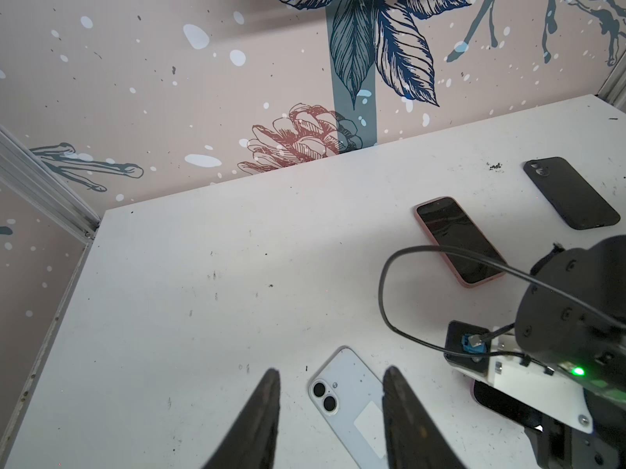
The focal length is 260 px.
Compute the depth of the surface at (554, 141) in camera coordinates. Measure in millimeters. Reply in plain English.
I'd estimate 495 mm.
Estimate the distance between the camera and the surface at (542, 100). Measure in millimeters. Reply in plain English.
Maybe 571 mm.
Is the surface at (182, 420) further back in the scene than the surface at (607, 118)?
no
Report the depth difference of the surface at (80, 77) with respect to the surface at (287, 375). Measure in millimeters. Reply in plain English.
79 mm.
What depth does the camera see the surface at (273, 56) at (millimeters)? Reply in plain English.
It's 438 mm away.
what is distance between the surface at (273, 56) and the surface at (542, 100)
Measure in millimeters. Reply in plain English.
I get 610 mm.
